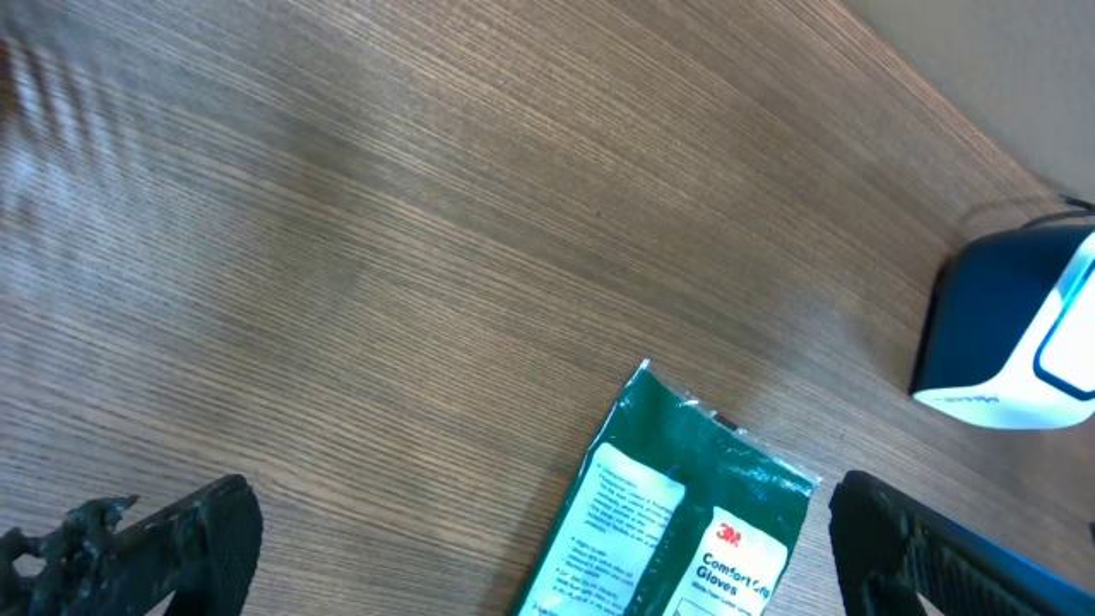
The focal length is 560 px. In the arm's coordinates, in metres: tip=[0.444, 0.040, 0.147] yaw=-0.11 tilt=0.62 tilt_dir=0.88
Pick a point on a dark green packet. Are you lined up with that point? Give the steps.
Dark green packet: pixel (678, 521)
Going straight down, the gripper lands at: (412, 404)
Gap right in the image ≈ 0.127 m
Gap up in the image ≈ -0.060 m
Image right, in the arm's axes = (cos(yaw), sin(yaw)) = (cos(-0.11), sin(-0.11)) = (0.994, -0.110)
Image up, in the arm's axes = (-sin(yaw), cos(yaw)) = (0.110, 0.994)
Move = gap right · image right + gap up · image up = 0.127 · (0.994, -0.110) + (-0.060) · (0.110, 0.994) = (0.120, -0.074) m
Target = tip + move = (0.444, 0.040) + (0.120, -0.074) = (0.564, -0.034) m
Length of the move = √(0.120² + (-0.074)²) = 0.141 m
Lined up (within 0.02 m)? 0.141 ≥ 0.02, so no
